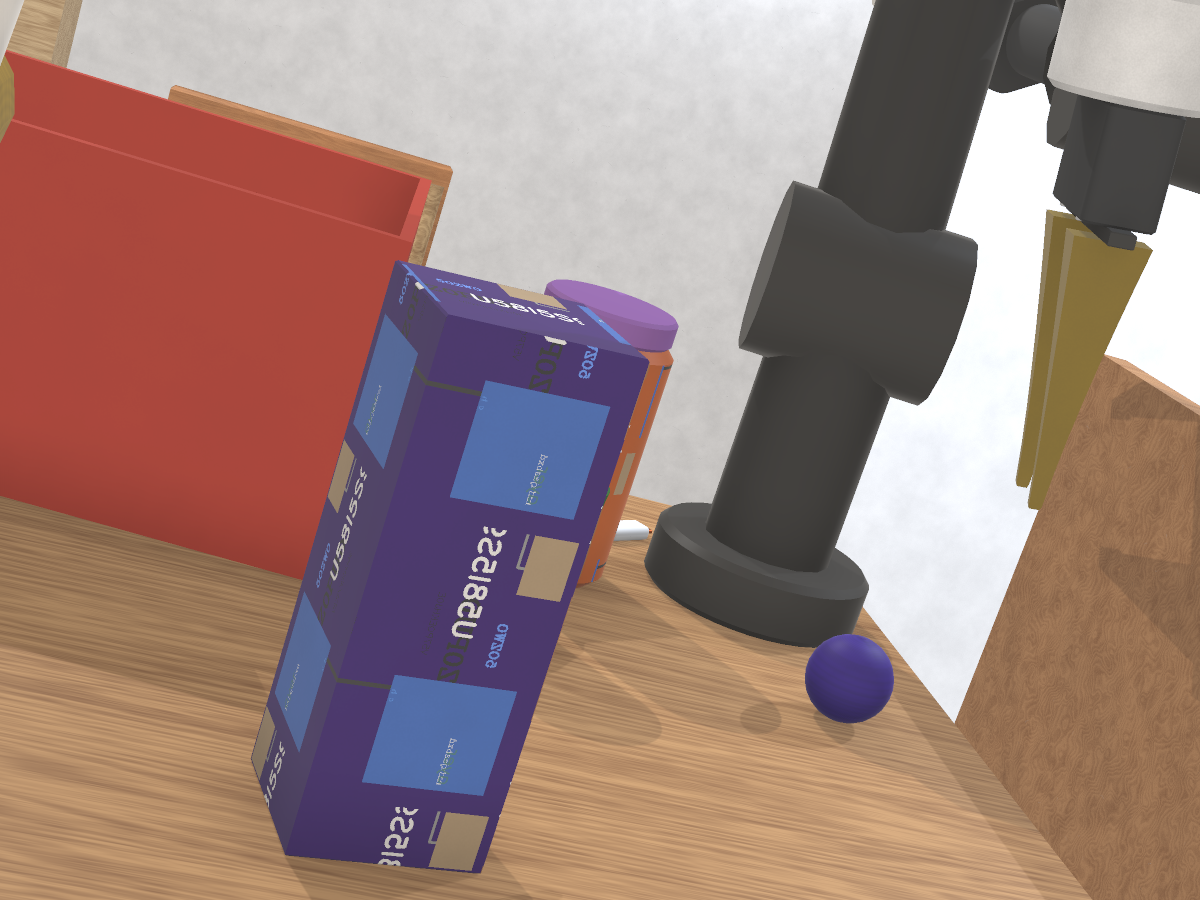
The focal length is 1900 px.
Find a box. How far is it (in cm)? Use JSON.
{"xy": [442, 570], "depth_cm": 63.5}
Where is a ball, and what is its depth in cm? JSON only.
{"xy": [849, 678], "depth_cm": 91.9}
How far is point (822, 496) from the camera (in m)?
1.030
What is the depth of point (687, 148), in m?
4.212
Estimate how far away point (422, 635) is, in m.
0.641
